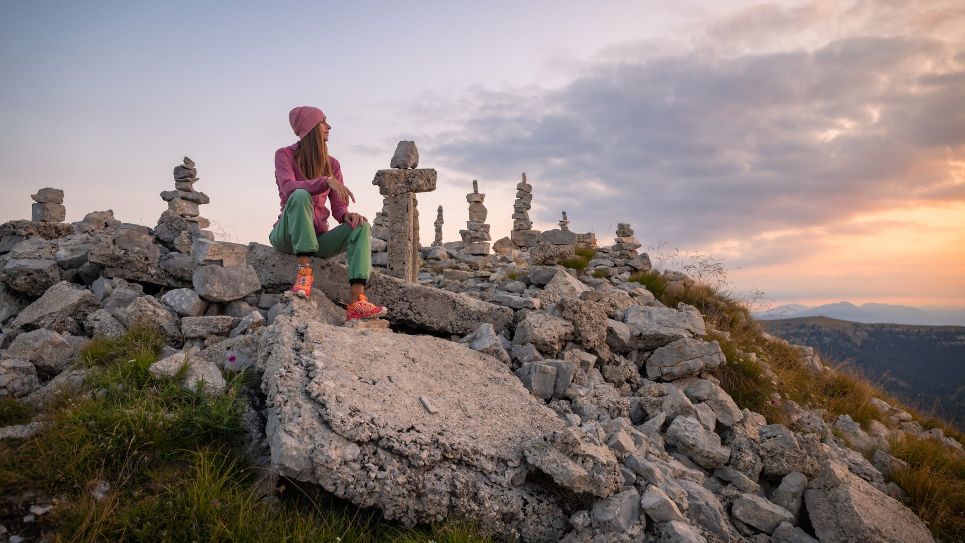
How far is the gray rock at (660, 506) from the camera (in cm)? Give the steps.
Edge pixels: (649, 484), (684, 522)
Real span ≈ 29.1 cm
Apparent span = √((684 - 649)² + (522 - 484)²) = 52 px
Focal length ≈ 520 px
Depth = focal length × real span / apparent span = 520 × 29.1 / 52 = 291.0 cm
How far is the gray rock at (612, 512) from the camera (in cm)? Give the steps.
Edge pixels: (591, 511), (641, 510)
Real span ≈ 28.5 cm
Apparent span = √((641 - 591)² + (511 - 510)²) = 50 px
Depth = focal length × real span / apparent span = 520 × 28.5 / 50 = 296.4 cm
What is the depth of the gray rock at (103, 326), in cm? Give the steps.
Edge pixels: (84, 328), (126, 328)
Real span ≈ 38.1 cm
Apparent span = 126 - 84 = 42 px
Depth = focal length × real span / apparent span = 520 × 38.1 / 42 = 471.7 cm
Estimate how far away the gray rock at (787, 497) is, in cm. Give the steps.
Edge pixels: (797, 472), (785, 509)
Real span ≈ 28.5 cm
Apparent span = √((797 - 785)² + (509 - 472)²) = 39 px
Depth = focal length × real span / apparent span = 520 × 28.5 / 39 = 380.0 cm
